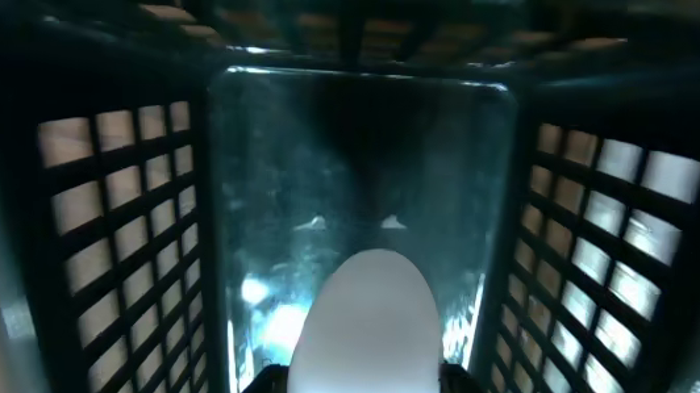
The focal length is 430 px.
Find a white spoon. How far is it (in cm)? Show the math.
Position in the image: (365, 355)
Edge pixels: (291, 360), (442, 360)
Span in pixels = 442 - 291 = 151 px
Physical span ~ 3.2 cm
Depth = focal length * physical span / span in pixels = 430 * 3.2 / 151 = 9.1 cm
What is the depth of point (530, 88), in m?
0.13
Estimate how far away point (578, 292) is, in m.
0.11
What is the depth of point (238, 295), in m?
0.16
